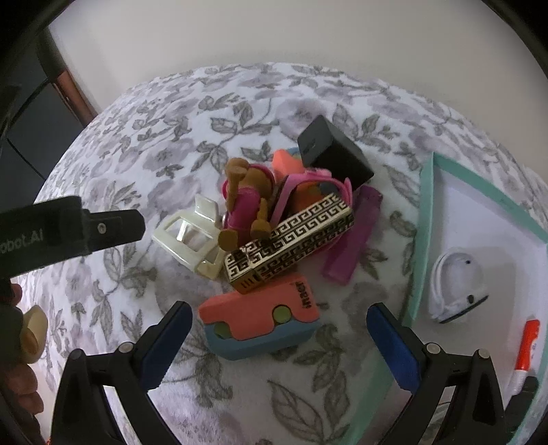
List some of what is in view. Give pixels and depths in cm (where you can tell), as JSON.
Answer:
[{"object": "tray", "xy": [423, 240], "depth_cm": 11.8}, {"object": "orange marker", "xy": [527, 346]}, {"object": "floral bed", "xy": [144, 144], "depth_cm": 24.1}, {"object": "white band", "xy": [457, 286]}, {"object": "dog toy", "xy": [247, 202], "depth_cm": 12.1}, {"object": "eraser", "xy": [260, 320], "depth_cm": 11.4}]

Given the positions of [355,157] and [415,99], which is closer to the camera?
[355,157]

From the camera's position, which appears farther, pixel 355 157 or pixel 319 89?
pixel 319 89

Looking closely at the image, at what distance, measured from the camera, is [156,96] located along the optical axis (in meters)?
0.326

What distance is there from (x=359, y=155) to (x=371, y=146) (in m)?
0.061

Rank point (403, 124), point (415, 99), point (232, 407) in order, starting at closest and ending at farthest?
point (232, 407)
point (403, 124)
point (415, 99)

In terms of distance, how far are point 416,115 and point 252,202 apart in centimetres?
26.3

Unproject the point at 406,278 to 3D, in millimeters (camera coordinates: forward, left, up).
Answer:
(131, -93, -27)

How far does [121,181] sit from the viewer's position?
21.4cm

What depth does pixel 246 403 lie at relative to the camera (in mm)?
110

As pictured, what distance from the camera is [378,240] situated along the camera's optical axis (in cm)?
14.5

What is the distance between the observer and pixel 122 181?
21.3cm

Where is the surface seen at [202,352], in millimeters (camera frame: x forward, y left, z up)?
(127, 53, -78)

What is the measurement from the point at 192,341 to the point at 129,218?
0.309 ft

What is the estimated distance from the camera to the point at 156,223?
0.176 meters

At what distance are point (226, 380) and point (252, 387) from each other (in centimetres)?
1.9

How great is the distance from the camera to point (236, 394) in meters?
0.113

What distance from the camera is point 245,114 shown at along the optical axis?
22.6 centimetres
